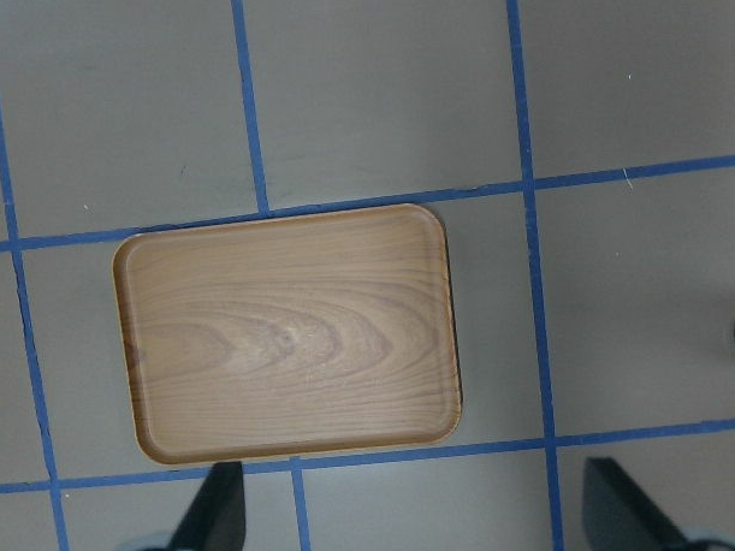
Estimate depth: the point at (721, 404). About 51.4 cm.
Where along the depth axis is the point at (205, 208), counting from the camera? Around 52.1 cm.
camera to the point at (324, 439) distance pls Close to 53.4 cm.
